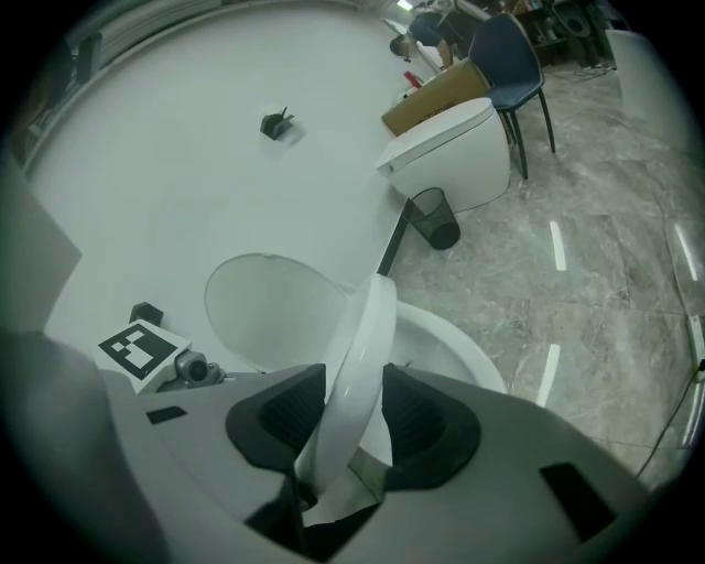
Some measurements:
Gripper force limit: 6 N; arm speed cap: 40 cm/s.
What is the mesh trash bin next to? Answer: The mesh trash bin is next to a white toilet with its lid closed.
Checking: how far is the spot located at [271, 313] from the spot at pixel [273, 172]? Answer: 0.672m
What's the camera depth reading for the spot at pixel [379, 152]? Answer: 1.019m
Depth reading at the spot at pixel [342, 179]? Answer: 0.876m
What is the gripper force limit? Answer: The gripper force limit is 6 N.
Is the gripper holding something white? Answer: Yes, it is.
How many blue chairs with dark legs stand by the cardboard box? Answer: One chair
